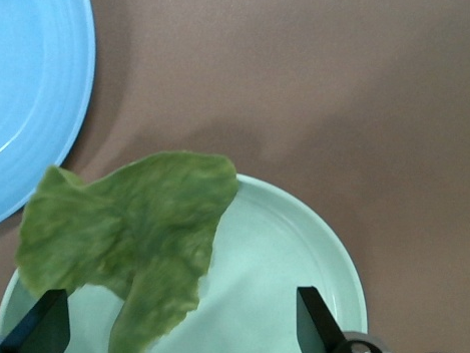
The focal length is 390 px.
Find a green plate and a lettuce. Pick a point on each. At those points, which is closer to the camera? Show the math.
Green plate: at (274, 247), depth ~ 21.2 cm
Lettuce: at (131, 232), depth ~ 18.9 cm
Compare the depths: 18.9 < 21.2
Closer to the camera: lettuce
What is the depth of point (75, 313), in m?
0.206
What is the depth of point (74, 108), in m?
0.181
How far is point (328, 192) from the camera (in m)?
0.226
